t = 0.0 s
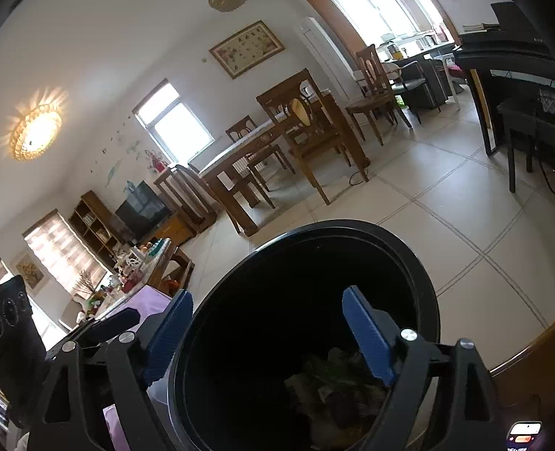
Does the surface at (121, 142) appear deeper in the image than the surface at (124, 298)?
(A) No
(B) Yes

B

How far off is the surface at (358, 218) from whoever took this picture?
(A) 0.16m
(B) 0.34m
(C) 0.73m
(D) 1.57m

D

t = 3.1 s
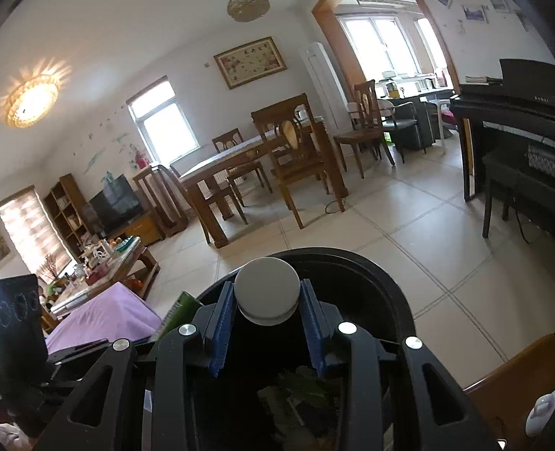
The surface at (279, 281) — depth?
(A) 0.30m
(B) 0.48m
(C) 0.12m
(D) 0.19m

C

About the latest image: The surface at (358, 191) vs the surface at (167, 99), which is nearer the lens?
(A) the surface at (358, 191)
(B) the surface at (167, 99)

A

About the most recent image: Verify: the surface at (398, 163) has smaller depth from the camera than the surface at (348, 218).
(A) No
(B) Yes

A

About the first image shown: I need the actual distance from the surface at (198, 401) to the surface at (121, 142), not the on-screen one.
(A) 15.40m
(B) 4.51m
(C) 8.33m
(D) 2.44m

B

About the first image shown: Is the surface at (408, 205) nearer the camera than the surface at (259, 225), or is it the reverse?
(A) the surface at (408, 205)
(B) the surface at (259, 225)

A

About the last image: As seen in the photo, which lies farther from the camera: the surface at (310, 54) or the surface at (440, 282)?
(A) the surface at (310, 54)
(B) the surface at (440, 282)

A

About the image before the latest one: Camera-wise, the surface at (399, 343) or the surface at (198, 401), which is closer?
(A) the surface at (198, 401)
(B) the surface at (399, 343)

B

